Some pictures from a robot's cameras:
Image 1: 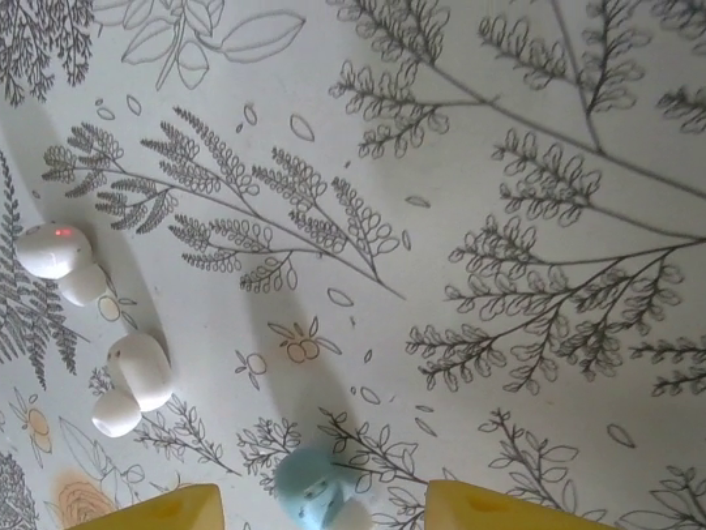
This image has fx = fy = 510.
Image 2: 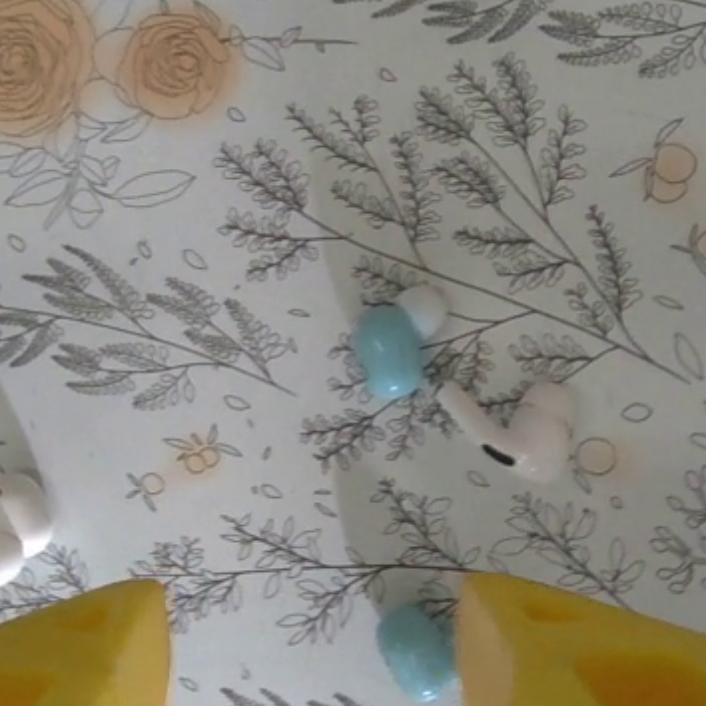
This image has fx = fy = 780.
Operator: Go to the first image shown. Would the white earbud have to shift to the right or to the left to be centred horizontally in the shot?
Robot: right
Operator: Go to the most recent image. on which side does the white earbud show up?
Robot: left
